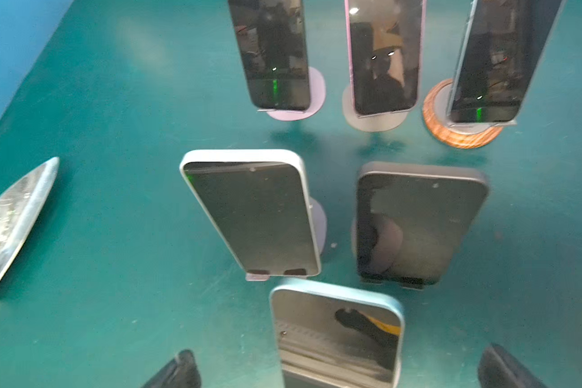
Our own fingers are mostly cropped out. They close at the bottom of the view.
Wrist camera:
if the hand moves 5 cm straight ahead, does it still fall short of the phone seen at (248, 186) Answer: yes
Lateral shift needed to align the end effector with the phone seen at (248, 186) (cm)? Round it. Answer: Close to 5 cm left.
